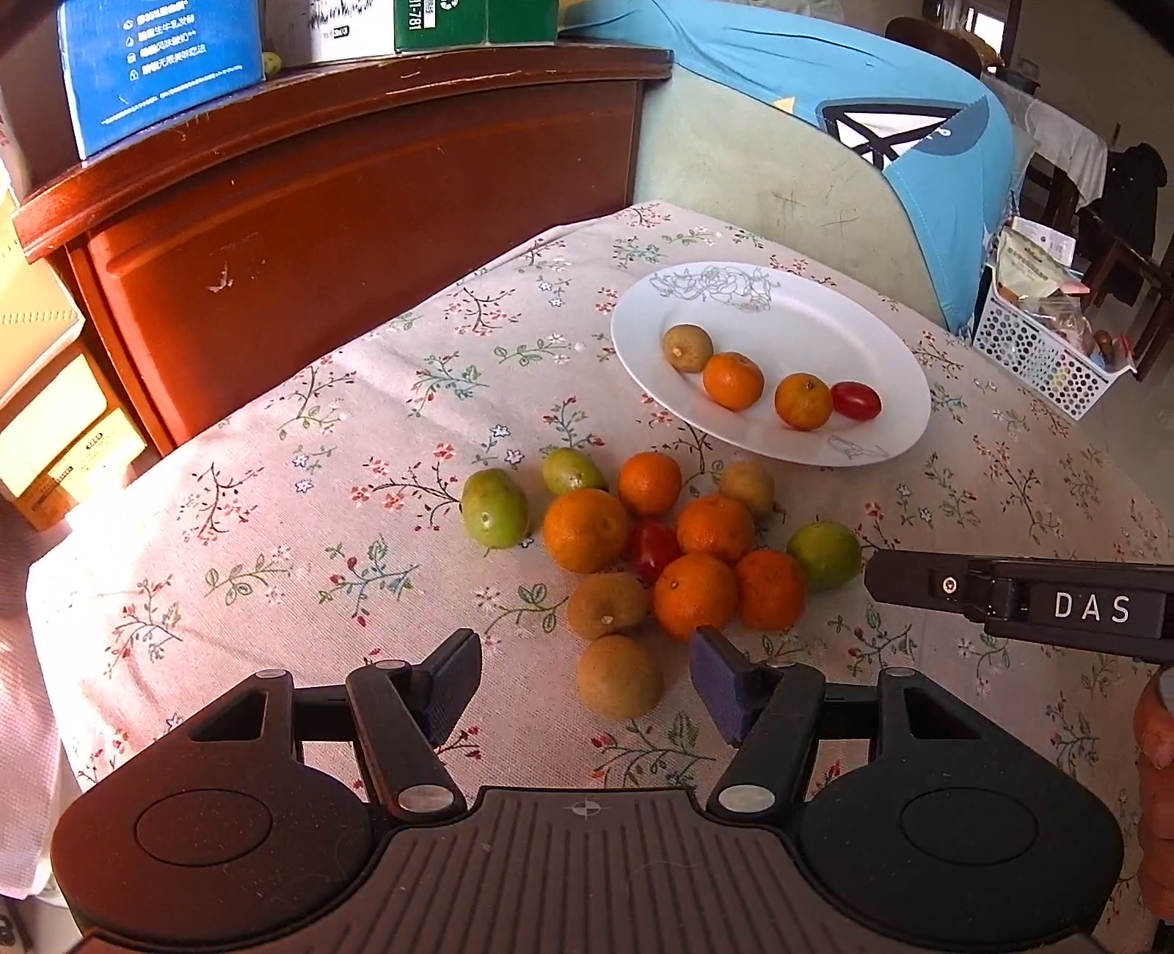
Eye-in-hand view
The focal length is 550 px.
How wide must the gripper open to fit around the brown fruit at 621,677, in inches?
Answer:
Probably around 1 inch.
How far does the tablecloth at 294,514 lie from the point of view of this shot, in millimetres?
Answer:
Roughly 227 millimetres.
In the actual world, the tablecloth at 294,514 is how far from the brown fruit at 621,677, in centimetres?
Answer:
Somewhere around 17 centimetres.
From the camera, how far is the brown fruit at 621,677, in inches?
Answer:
I'd estimate 7 inches.
